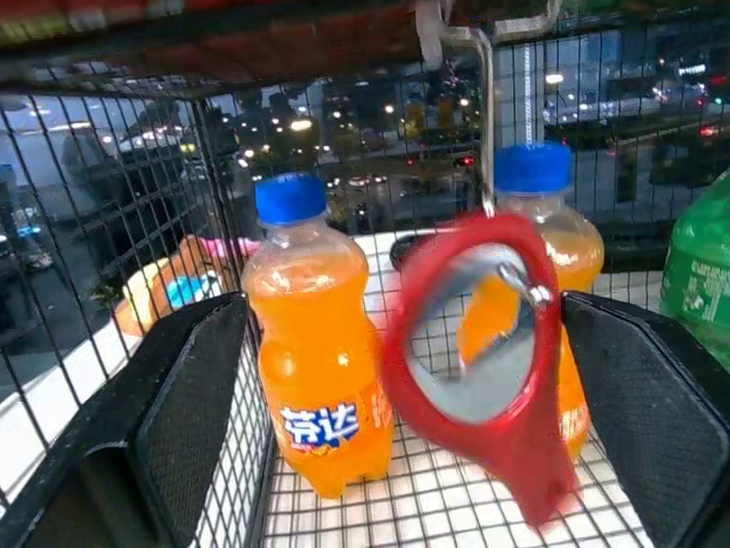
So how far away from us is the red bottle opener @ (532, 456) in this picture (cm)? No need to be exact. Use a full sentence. From the viewpoint of this photo, the red bottle opener @ (532, 456) is 11 cm away.
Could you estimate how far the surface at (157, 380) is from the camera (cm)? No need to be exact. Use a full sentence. The distance from the camera to the surface at (157, 380) is 7 cm.
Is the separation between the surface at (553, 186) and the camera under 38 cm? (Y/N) Y
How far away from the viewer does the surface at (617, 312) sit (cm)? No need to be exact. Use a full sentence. The estimated depth of the surface at (617, 312) from the camera is 8 cm.
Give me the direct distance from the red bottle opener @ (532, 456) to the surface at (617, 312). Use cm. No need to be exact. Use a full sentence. The direct distance between the red bottle opener @ (532, 456) and the surface at (617, 312) works out to 5 cm.
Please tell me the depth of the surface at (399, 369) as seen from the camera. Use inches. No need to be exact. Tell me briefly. The depth of the surface at (399, 369) is 4 in.
